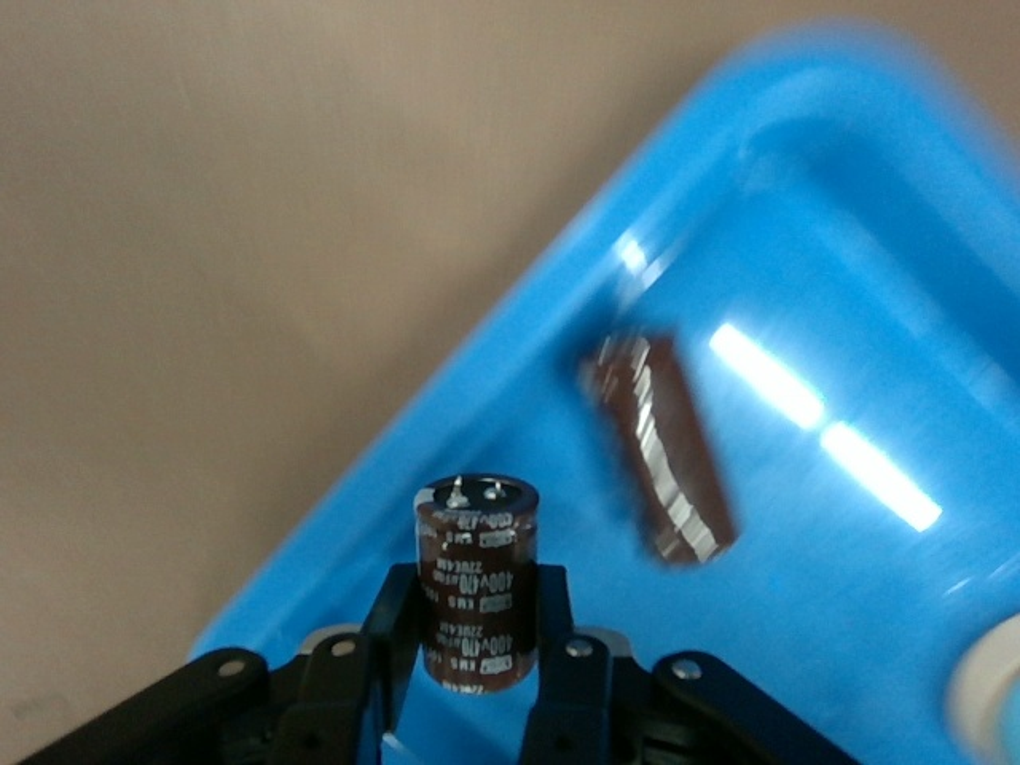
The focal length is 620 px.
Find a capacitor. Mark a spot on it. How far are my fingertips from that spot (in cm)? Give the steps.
Where the fingertips would meet: at (476, 622), depth ≈ 16.4 cm
Capacitor: at (475, 518), depth ≈ 13.7 cm
Forward = object depth - fingertip depth = 13.7 - 16.4 = -2.7 cm
Right of the fingertips ≈ 0.2 cm
Down from the fingertips ≈ -3.4 cm
Distance = √(forward² + right² + down²) = √((-2.7)² + 0.2² + (-3.4)²) = 4.3 cm
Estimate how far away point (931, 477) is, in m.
0.183
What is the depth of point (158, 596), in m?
0.202
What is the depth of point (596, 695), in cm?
10.0
